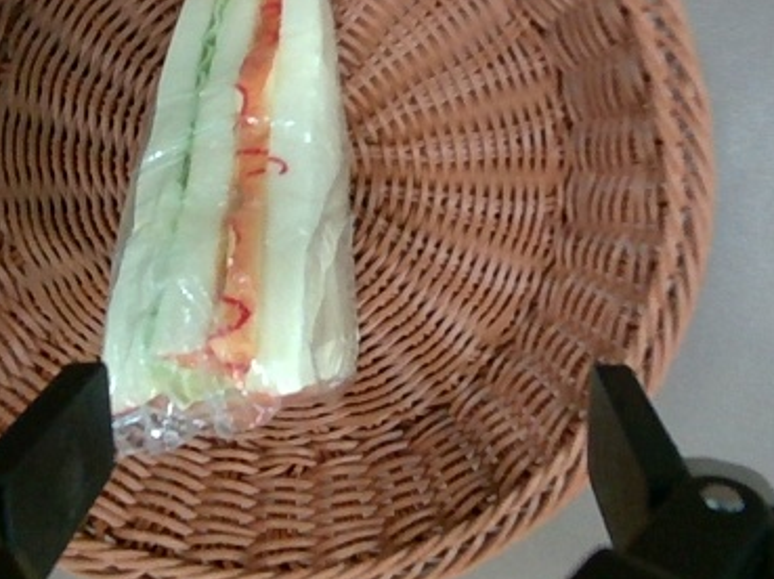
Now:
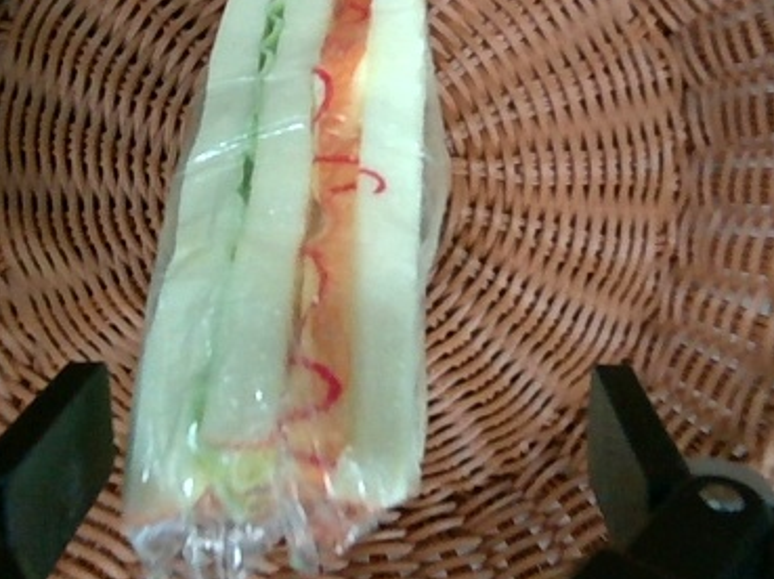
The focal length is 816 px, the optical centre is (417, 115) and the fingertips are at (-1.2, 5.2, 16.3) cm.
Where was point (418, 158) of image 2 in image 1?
[311, 146]
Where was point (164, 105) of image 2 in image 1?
[136, 121]
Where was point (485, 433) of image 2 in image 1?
[420, 370]
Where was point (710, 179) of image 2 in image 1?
[583, 148]
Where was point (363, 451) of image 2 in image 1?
[267, 356]
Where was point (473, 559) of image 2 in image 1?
[414, 471]
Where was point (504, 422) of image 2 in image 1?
[435, 360]
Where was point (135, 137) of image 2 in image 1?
[115, 148]
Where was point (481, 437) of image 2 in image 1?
[418, 373]
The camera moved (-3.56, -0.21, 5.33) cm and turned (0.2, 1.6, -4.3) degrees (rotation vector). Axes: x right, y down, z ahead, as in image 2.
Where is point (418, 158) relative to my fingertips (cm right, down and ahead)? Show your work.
Match in image 1: (311, 146)
Lens distortion: small
Without the rotation = (311, 146) rotated by (-0.2, -1.6, 4.3) degrees = (286, 140)
Parallax in x = 286 - 418 = -132 px
Pixels from centre = 286 - 417 = -131 px
Depth = (focal length * move right - pixels from centre * move ahead) / parallax = (816 * (-3.56) - (-131) * 5.33) / (-132) = (-2904.96 - (-698.23)) / (-132) = -2206.73 / (-132) = 16.7 cm
Right of the camera = (x - centre x) * depth / focal length = (418 - 417) * 16.7 / 816 = 0.0 cm
Down from the camera = (y - centre y) * depth / focal length = (158 - 115) * 16.7 / 816 = 0.9 cm
Offset = (right, down, depth) - fingertips = (0.0, 0.9, 16.7) - (-1.2, 5.2, 16.3) = (1.2, -4.3, 0.4) cm
Would the fingertips close on that exact spot? no
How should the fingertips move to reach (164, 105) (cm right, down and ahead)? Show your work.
Match in image 1: (136, 121)
Lens distortion: small
Without the rotation = (136, 121) rotated by (-0.2, -1.6, 4.3) degrees = (111, 102)
Parallax in x = 111 - 164 = -53 px
Pixels from centre = 111 - 417 = -306 px
Depth = (focal length * move right - pixels from centre * move ahead) / parallax = (816 * (-3.56) - (-306) * 5.33) / (-53) = (-2904.96 - (-1630.98)) / (-53) = -1273.98 / (-53) = 24.0 cm
Right of the camera = (x - centre x) * depth / focal length = (164 - 417) * 24.0 / 816 = -7.4 cm
Down from the camera = (y - centre y) * depth / focal length = (105 - 115) * 24.0 / 816 = -0.3 cm
Offset = (right, down, depth) - fingertips = (-7.4, -0.3, 24.0) - (-1.2, 5.2, 16.3) = (-6.2, -5.5, 7.7) cm
Would the fingertips close on that exact spot? no
